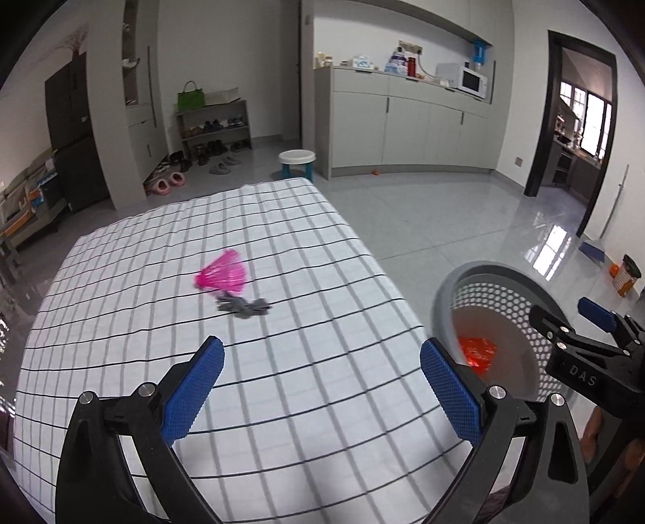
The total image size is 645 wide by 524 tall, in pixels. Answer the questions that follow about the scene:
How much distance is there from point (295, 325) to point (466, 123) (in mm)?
2388

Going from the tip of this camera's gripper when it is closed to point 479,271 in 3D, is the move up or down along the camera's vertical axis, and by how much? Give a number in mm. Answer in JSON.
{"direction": "up", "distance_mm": 33}

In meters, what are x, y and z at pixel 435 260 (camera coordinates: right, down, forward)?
(0.514, -0.044, 1.051)

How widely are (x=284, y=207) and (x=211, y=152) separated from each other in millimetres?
2514

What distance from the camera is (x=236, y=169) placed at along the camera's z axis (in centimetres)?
195.3

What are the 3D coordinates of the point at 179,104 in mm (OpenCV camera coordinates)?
(-1501, -1739, 1831)

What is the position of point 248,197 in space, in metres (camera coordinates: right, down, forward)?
(-0.165, -0.162, 0.519)

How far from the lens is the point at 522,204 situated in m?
1.672

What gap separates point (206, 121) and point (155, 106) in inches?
26.08

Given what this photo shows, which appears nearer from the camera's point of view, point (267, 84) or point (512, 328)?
point (512, 328)

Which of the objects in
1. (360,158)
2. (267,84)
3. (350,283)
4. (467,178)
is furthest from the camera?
(267,84)

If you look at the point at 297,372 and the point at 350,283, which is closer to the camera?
the point at 297,372

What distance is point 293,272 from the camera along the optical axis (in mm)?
340

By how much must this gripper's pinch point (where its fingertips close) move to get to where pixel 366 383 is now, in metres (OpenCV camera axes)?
(0.043, 0.076, 0.091)

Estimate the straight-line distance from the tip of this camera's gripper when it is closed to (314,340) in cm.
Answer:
13.7

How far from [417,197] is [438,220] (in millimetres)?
293

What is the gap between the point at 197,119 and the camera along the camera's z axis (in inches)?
84.71

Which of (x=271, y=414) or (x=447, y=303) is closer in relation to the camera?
(x=271, y=414)

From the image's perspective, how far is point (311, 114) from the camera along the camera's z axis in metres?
1.667

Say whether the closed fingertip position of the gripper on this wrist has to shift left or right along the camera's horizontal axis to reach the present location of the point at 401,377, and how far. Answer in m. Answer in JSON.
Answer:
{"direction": "right", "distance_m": 0.080}

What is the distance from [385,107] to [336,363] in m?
1.772

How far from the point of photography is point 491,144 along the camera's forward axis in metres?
1.916

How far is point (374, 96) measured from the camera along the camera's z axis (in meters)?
1.359

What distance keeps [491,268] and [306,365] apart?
30.6 centimetres

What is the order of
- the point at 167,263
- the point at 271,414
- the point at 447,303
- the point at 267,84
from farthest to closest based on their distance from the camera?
the point at 267,84 > the point at 167,263 > the point at 447,303 > the point at 271,414

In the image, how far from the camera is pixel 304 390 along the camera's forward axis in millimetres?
217

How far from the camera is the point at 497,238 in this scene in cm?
121.5
